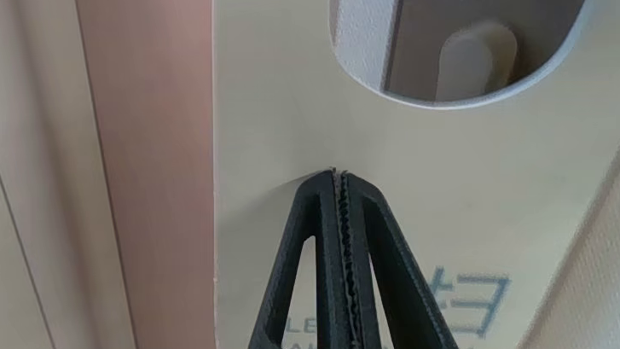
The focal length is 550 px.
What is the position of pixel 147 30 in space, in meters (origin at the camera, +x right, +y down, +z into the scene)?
(-0.120, -0.105, 0.408)

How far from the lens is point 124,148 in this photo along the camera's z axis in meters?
0.526

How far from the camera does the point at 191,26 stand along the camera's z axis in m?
0.363

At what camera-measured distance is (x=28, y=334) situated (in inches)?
20.42

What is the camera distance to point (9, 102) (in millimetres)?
434

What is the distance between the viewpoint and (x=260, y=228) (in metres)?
0.138

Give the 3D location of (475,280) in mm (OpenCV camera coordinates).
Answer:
(48, 31, 161)

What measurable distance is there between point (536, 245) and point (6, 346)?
0.518 meters

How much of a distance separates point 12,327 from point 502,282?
494mm

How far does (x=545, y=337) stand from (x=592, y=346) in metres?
0.016

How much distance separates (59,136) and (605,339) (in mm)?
476

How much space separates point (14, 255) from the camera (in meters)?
0.474

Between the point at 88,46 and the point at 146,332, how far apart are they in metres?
0.364

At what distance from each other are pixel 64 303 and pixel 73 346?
65 millimetres

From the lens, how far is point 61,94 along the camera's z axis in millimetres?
506

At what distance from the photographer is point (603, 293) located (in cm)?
17.3

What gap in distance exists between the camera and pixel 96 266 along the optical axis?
1.990 feet

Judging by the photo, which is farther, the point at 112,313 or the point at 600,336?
the point at 112,313

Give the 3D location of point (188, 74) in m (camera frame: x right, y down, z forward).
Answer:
(-0.086, -0.070, 0.390)
